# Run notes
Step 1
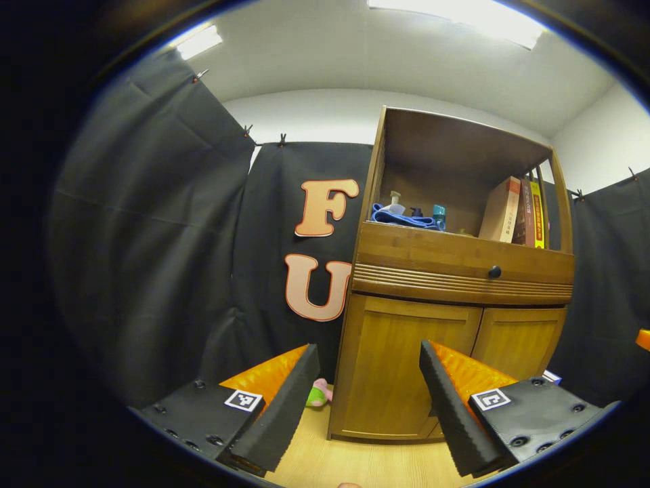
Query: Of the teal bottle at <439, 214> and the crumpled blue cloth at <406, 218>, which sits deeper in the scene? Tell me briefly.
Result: The farther one is the teal bottle.
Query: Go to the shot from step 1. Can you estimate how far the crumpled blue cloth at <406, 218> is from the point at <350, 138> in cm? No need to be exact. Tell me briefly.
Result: Around 87 cm.
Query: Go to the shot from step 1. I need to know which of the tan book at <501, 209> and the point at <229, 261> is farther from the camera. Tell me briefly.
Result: The point at <229, 261> is more distant.
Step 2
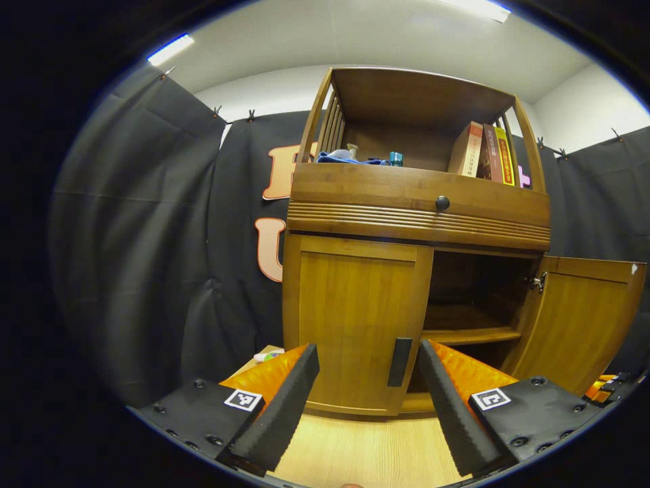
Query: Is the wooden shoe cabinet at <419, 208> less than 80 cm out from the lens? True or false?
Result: True
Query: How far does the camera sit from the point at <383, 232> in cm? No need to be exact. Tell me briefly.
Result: The depth is 37 cm.
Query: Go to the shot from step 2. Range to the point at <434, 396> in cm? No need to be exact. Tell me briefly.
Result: Maybe 8 cm.
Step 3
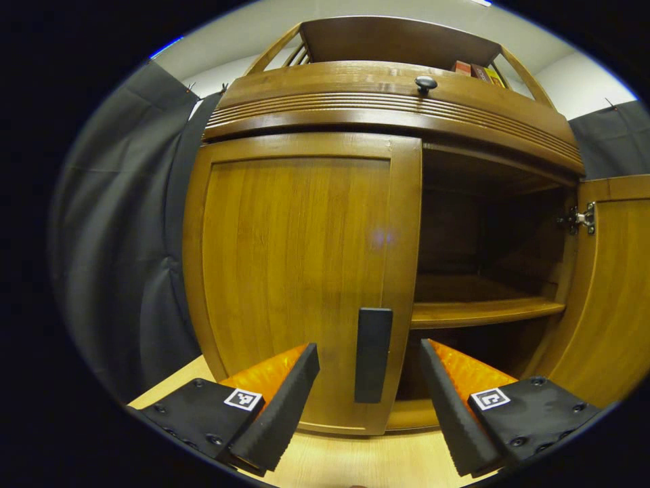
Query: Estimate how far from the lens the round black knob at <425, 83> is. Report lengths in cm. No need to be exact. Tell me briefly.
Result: It's about 16 cm away.
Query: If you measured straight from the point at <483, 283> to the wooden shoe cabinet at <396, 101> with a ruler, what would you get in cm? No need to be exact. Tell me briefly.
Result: I'd say 41 cm.
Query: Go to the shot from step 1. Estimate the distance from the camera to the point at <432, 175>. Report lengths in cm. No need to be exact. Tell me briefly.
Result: About 74 cm from the camera.
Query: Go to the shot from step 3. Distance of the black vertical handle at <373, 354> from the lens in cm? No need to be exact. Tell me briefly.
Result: The black vertical handle at <373, 354> sits about 20 cm away.
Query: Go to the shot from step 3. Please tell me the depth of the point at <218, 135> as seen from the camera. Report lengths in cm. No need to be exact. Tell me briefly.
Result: Somewhere near 23 cm.
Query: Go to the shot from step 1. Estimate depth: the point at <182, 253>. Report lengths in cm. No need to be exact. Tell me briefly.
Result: It's 70 cm away.
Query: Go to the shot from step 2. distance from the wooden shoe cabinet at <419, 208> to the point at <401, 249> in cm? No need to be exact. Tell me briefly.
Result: ~9 cm
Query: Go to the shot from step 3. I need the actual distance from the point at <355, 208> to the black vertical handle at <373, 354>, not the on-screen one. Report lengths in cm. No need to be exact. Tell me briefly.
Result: Somewhere around 18 cm.
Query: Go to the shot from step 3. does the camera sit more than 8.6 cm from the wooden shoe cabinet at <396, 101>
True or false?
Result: True
